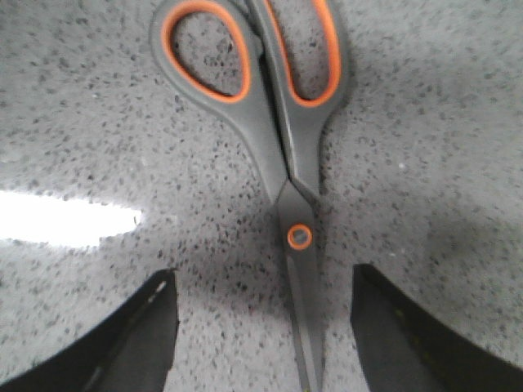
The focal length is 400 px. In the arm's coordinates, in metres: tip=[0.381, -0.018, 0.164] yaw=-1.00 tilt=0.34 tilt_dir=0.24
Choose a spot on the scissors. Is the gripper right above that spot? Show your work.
Scissors: pixel (291, 118)
Going straight down, the gripper lands at: (249, 253)
Error right in the image ≈ 0.018 m
Error up in the image ≈ 0.058 m
Image right, in the arm's axes = (cos(yaw), sin(yaw)) = (cos(-1.00), sin(-1.00)) = (0.540, -0.841)
Image up, in the arm's axes = (-sin(yaw), cos(yaw)) = (0.841, 0.540)
Move = error right × image right + error up × image up = 0.018 × (0.540, -0.841) + 0.058 × (0.841, 0.540) = (0.058, 0.016) m
Target = tip + move = (0.381, -0.018) + (0.058, 0.016) = (0.439, -0.002) m
Distance to move = √(0.058² + 0.016²) = 0.060 m
Lined up (within 0.02 m)? 0.060 ≥ 0.02, so no
